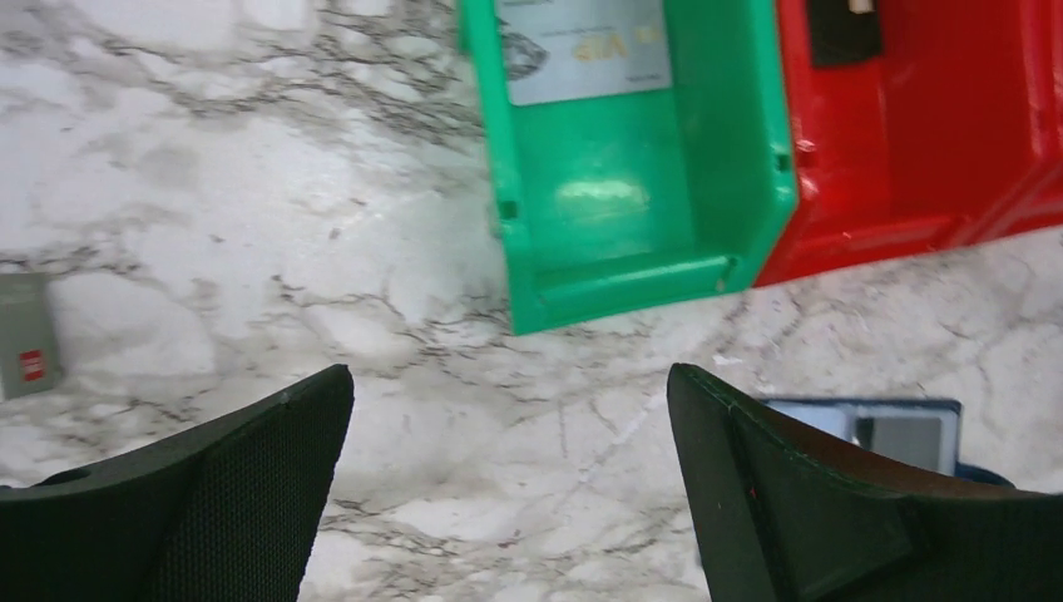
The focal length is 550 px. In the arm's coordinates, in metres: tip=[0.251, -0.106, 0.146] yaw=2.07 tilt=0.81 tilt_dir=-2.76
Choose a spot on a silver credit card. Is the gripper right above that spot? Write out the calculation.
Silver credit card: at (584, 47)
Spot straight below the gripper: (485, 325)
Offset right in the picture: about 0.050 m
Offset up in the picture: about 0.141 m
Picture right, in the arm's axes = (cos(yaw), sin(yaw)) = (cos(2.07), sin(2.07)) = (-0.479, 0.878)
Picture up, in the arm's axes = (-sin(yaw), cos(yaw)) = (-0.878, -0.479)
Move = offset right * picture right + offset up * picture up = 0.050 * (-0.479, 0.878) + 0.141 * (-0.878, -0.479) = (-0.148, -0.024) m
Goal = tip + move = (0.251, -0.106) + (-0.148, -0.024) = (0.103, -0.130) m
Distance to move = sqrt((-0.148)^2 + (-0.024)^2) = 0.150 m
Lined up (within 0.02 m)? 0.150 >= 0.02, so no
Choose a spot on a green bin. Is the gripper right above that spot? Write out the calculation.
Green bin: at (639, 153)
Spot straight below the gripper: (485, 325)
Offset right in the picture: about 0.081 m
Offset up in the picture: about 0.090 m
Picture right, in the arm's axes = (cos(yaw), sin(yaw)) = (cos(2.07), sin(2.07)) = (-0.479, 0.878)
Picture up, in the arm's axes = (-sin(yaw), cos(yaw)) = (-0.878, -0.479)
Move = offset right * picture right + offset up * picture up = 0.081 * (-0.479, 0.878) + 0.090 * (-0.878, -0.479) = (-0.118, 0.028) m
Goal = tip + move = (0.251, -0.106) + (-0.118, 0.028) = (0.133, -0.078) m
Distance to move = sqrt((-0.118)^2 + 0.028^2) = 0.121 m
Lined up (within 0.02 m)? 0.121 >= 0.02, so no
